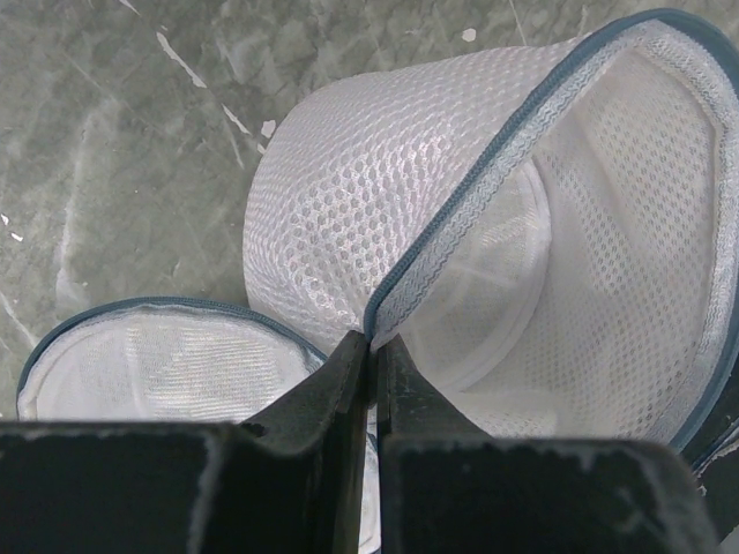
[request] In the direction the gripper is pointing, how far off is the bag located at (371, 186)?
A) 0.5 inches B) 2.2 inches C) 1.1 inches D) 4.5 inches
[reply] C
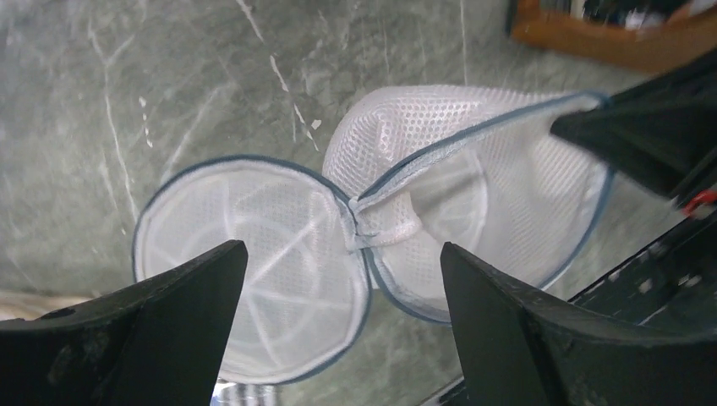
[request] In the direction the gripper is pointing, how far off is the hinge located at (363, 241)?
A) 2.3 inches B) 1.6 inches
[reply] B
